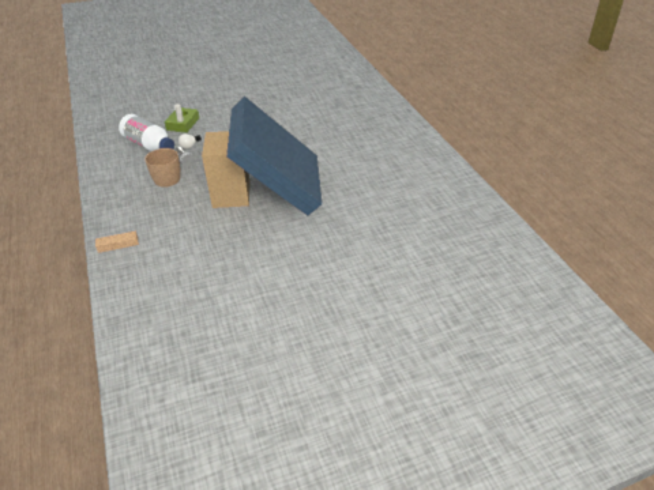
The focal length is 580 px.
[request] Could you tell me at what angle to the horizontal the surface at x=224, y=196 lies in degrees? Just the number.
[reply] 90
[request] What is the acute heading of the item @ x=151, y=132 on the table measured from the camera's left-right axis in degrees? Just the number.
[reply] 40
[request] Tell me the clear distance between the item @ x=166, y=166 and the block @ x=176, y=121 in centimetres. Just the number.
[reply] 14.4
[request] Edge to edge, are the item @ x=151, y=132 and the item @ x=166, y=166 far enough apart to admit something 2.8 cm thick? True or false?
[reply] true
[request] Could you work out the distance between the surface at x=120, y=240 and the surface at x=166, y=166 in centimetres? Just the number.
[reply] 18.0
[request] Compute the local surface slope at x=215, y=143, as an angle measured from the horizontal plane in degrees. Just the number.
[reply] 0
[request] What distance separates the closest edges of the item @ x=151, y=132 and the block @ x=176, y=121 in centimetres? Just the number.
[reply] 3.4
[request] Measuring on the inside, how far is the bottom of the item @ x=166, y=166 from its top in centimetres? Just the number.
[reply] 4.8
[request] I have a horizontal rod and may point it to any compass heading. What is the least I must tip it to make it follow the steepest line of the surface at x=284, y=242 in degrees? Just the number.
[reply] 0
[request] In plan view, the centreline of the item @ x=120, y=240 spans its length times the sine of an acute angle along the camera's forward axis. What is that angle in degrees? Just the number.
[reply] 17
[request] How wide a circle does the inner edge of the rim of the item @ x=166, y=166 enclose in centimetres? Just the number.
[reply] 5.7
